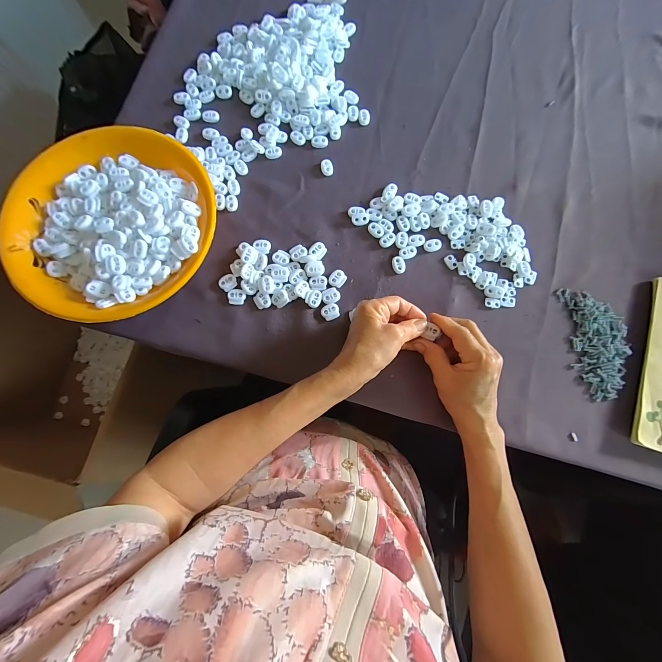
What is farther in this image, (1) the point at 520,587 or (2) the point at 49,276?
(2) the point at 49,276

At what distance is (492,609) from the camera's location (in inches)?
10.69

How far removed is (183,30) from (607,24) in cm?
66.5

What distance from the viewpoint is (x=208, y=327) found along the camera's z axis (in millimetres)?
362

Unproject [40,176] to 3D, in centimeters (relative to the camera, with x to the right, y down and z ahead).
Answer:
(-36.7, -19.6, 38.2)

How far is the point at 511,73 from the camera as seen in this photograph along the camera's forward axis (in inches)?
17.26

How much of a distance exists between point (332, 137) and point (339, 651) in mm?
519

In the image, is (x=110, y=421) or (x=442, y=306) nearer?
(x=442, y=306)

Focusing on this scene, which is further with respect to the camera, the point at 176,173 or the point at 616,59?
the point at 616,59

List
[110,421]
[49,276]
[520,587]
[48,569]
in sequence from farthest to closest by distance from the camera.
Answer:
[110,421] → [49,276] → [520,587] → [48,569]

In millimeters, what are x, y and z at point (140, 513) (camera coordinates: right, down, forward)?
(-146, 140, 231)

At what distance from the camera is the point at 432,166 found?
407 millimetres

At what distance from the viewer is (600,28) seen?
1.517ft

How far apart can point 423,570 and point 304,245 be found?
1.226 ft

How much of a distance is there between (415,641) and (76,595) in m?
0.204

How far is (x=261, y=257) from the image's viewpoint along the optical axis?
37.6cm

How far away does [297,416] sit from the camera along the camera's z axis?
286 mm

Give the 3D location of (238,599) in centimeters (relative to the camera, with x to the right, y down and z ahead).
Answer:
(-5.2, 15.4, 17.1)

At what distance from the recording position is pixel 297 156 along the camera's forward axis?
1.352 ft

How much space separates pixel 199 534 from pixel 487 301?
0.374 meters

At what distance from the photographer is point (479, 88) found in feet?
1.409

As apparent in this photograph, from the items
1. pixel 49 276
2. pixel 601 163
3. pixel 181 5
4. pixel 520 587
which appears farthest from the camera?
pixel 181 5

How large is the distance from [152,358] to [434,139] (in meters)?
0.646
